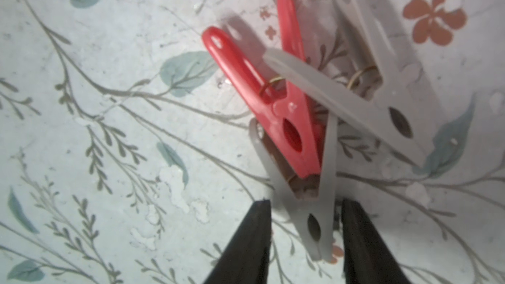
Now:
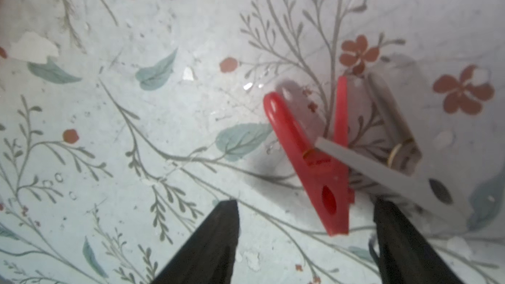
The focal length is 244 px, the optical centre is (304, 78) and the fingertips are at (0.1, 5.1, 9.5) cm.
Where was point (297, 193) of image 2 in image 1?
[250, 134]
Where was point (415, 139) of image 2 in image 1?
[378, 64]
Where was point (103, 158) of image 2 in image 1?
[28, 92]
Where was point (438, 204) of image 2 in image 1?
[397, 137]
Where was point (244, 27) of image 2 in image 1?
out of view
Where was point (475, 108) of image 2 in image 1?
[446, 38]
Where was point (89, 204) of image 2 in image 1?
[14, 148]
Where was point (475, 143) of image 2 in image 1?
[442, 78]
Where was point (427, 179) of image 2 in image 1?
[388, 107]
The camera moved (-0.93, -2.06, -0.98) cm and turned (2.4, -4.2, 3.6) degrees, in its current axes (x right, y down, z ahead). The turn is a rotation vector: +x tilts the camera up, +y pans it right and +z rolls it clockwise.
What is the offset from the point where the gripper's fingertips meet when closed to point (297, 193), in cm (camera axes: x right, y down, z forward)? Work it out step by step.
Match in image 1: (250, 134)
Lens distortion: small, but non-square pixels can throw off triangulation
Depth ≈ 10.5 cm
Right of the camera ≈ -0.3 cm
Down from the camera ≈ 4.6 cm
Offset = (right, down, depth) − fingertips = (-0.3, 4.6, 10.5) − (0.1, 5.1, 9.5) = (-0.4, -0.5, 1.0) cm
Between the fingers? maybe
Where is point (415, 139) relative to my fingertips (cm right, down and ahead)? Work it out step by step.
Match in image 1: (378, 64)
Lens distortion: small
Corrected for the turn = (378, 64) rotated by (-2.4, 4.2, -3.6) degrees = (397, 69)
Disparity in y = 69 − 139 = -70 px
Pixels from centre = 69 − 78 = -9 px
Depth = (focal length × move down − pixels from centre × move ahead) / disparity = (244 × (-2.06) − (-9) × (-0.98)) / (-70) = (-502.64 − 8.82) / (-70) = -511.46 / (-70) = 7.3 cm
Right of the camera = (x − centre x) × depth / focal length = (415 − 304) × 7.3 / 244 = 3.3 cm
Down from the camera = (y − centre y) × depth / focal length = (139 − 78) × 7.3 / 244 = 1.8 cm
Offset = (right, down, depth) − fingertips = (3.3, 1.8, 7.3) − (0.1, 5.1, 9.5) = (3.2, -3.3, -2.2) cm
Between the fingers? no
